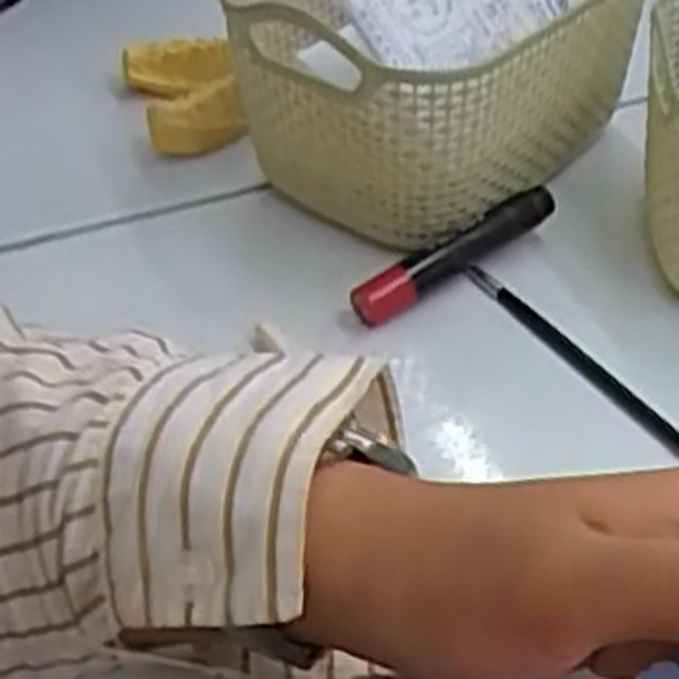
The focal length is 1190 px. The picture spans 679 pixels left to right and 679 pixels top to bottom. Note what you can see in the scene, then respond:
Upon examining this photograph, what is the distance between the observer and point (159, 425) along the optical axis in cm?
28.8

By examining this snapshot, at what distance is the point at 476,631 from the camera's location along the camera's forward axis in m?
0.223

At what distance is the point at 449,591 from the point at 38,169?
346mm

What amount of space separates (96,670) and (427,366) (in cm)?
17.7

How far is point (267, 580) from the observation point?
9.96 inches

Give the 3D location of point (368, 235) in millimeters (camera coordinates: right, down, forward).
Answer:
(12, -40, 463)

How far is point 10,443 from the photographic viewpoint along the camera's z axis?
0.299 meters

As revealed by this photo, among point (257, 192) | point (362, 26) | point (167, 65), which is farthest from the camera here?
point (167, 65)

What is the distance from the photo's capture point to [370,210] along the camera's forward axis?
0.453 metres

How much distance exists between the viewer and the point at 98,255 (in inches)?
18.82

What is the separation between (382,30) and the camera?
17.01 inches

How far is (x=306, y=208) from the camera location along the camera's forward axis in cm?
48.0

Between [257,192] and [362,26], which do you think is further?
[257,192]

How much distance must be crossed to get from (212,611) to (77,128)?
0.333 meters

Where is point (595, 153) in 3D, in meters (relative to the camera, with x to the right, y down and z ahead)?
(0.111, -0.080, 0.510)

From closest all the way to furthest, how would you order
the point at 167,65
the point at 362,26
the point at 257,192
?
the point at 362,26, the point at 257,192, the point at 167,65

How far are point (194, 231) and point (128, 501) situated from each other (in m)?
0.220

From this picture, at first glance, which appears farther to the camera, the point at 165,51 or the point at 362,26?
the point at 165,51

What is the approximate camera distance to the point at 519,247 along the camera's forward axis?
453mm

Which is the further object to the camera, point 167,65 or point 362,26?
point 167,65

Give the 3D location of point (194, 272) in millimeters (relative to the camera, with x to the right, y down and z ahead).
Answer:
(-55, -25, 474)

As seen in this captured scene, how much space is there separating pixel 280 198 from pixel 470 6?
105mm
